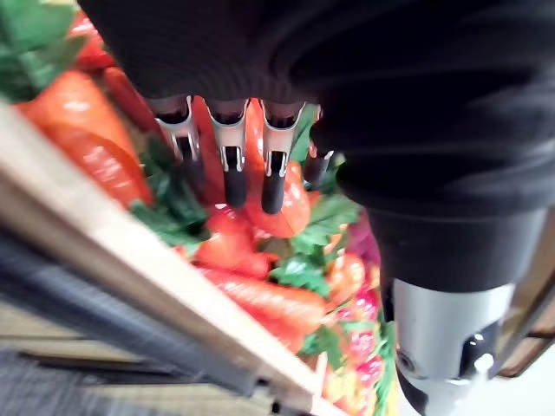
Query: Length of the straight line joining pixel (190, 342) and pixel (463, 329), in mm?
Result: That's roughly 131 mm.
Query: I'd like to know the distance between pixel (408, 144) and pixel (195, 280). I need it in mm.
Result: About 110 mm.
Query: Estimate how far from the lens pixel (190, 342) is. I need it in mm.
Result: 146 mm or so.
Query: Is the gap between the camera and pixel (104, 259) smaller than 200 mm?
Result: yes
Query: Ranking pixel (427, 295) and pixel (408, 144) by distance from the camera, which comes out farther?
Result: It would be pixel (427, 295).
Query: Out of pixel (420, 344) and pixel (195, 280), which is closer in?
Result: Pixel (420, 344), by the look of it.
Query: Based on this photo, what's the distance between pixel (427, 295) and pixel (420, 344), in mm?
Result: About 25 mm, straight-line.
